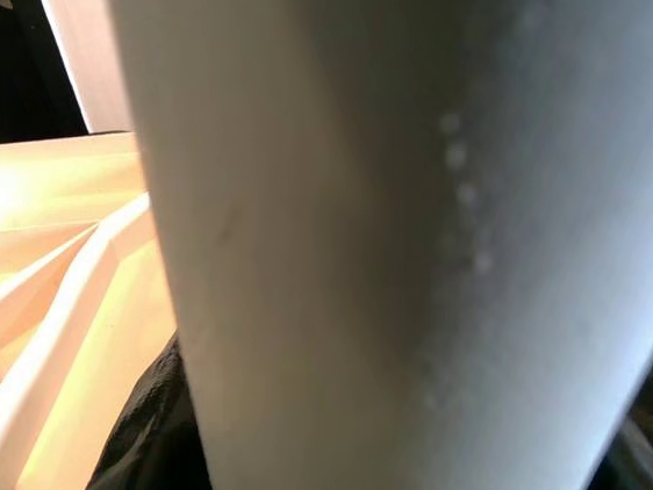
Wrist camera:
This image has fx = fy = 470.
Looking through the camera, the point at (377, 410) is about 5 cm away.
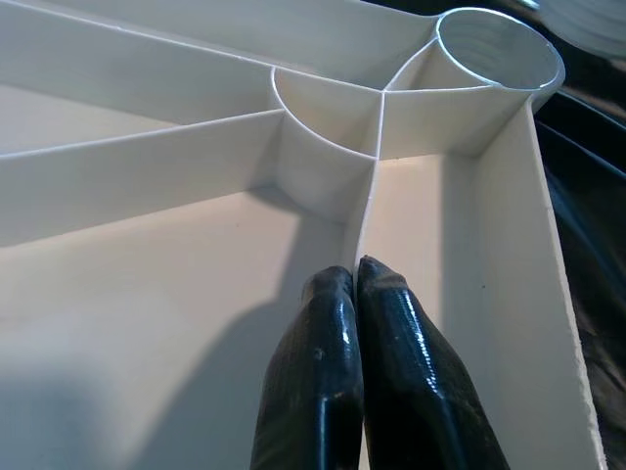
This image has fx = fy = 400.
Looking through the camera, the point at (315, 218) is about 14 cm away.
